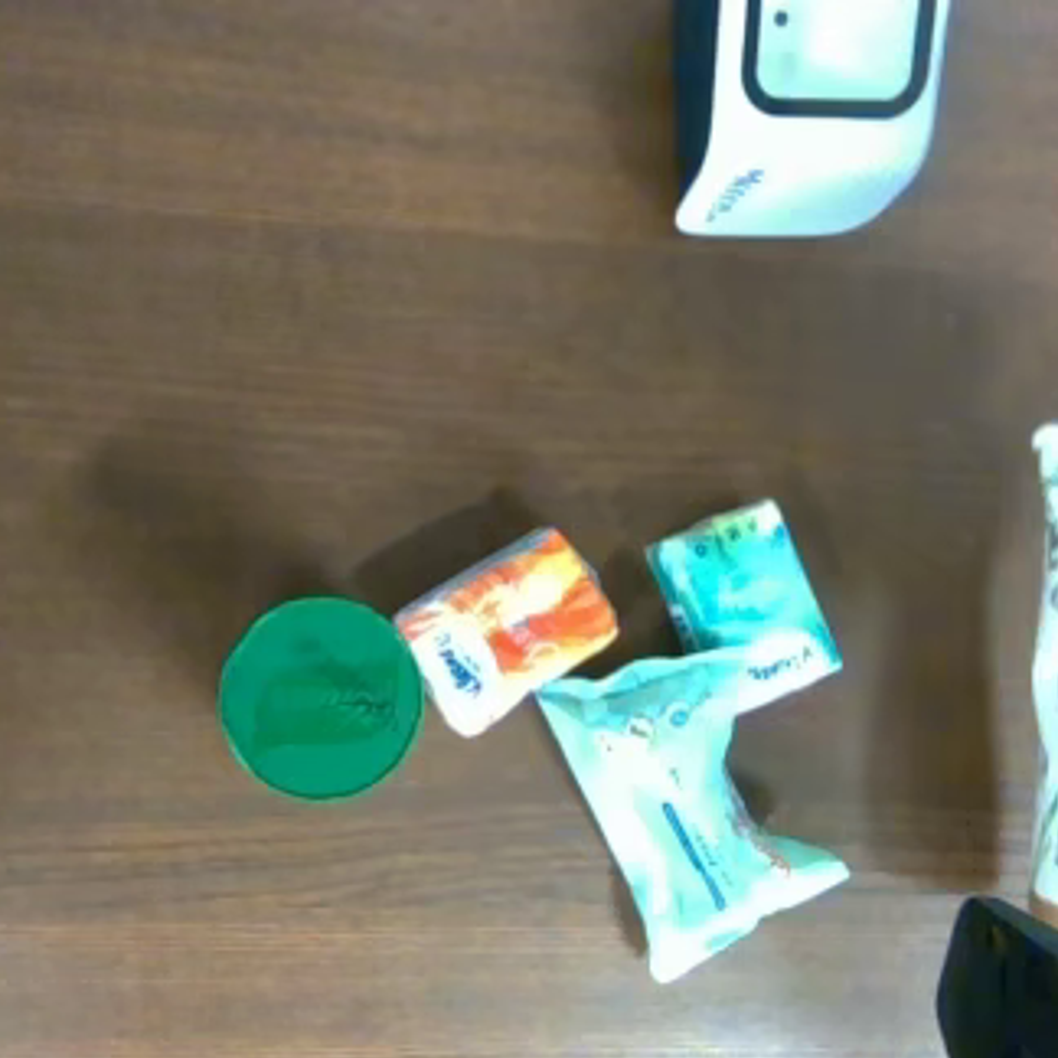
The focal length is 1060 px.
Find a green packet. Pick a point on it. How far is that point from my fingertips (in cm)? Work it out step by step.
Where the fingertips would meet: at (419, 966), depth ~ 9.5 cm
Green packet: at (733, 582), depth ~ 41.7 cm
Ahead = object depth - fingertip depth = 41.7 - 9.5 = 32.2 cm
Right of the fingertips ~ 12.0 cm
Down from the fingertips ~ -3.7 cm
Distance = sqrt(ahead**2 + right**2 + down**2) = sqrt(32.2**2 + 12.0**2 + (-3.7)**2) = 34.6 cm
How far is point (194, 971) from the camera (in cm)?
41.3
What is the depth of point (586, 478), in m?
0.442
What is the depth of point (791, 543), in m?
0.453
